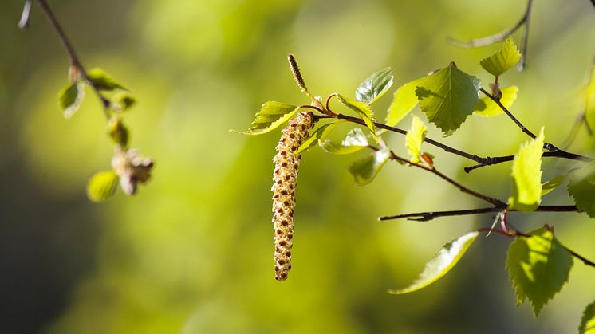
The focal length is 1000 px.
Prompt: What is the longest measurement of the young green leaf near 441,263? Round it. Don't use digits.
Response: one inch

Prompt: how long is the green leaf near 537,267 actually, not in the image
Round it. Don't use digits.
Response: one inch

